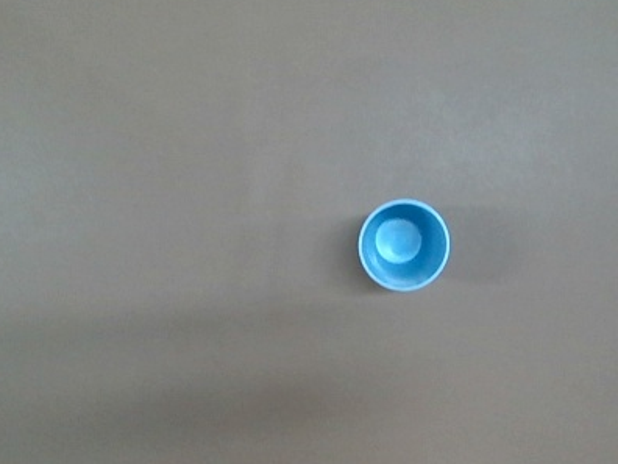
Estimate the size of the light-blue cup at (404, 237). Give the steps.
Real size ≈ 8.2 cm
Opposite edges: (404, 199), (404, 291)
Size in the image = 291 − 199 = 92 px
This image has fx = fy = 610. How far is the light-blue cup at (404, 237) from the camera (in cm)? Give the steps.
Depth = focal length × real size / size in the image = 610 × 8.2 / 92 = 54.4 cm
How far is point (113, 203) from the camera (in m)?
0.625
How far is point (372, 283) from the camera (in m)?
0.636
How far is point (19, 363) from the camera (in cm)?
65.0
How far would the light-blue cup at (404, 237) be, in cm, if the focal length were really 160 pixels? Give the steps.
Depth = focal length × real size / size in the image = 160 × 8.2 / 92 = 14.3 cm
